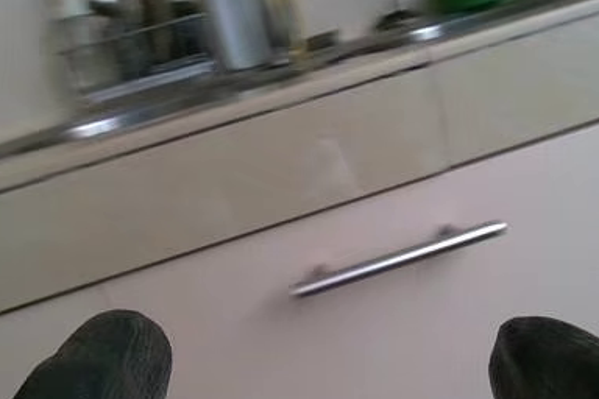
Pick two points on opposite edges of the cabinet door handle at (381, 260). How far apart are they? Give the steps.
Physical span ≈ 14.8 cm
Edge pixels: (292, 289), (502, 222)
Span in the image = sqrt((502 - 292)^2 + (289 - 222)^2) = 220 px
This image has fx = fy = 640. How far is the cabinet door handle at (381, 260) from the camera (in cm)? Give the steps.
Depth = focal length * physical span / span in the image = 640 * 14.8 / 220 = 43.1 cm
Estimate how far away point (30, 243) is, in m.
0.387
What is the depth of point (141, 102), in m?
0.845
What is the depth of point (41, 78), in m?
0.885
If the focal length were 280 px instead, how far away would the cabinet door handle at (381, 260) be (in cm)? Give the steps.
Depth = focal length * physical span / span in the image = 280 * 14.8 / 220 = 18.8 cm
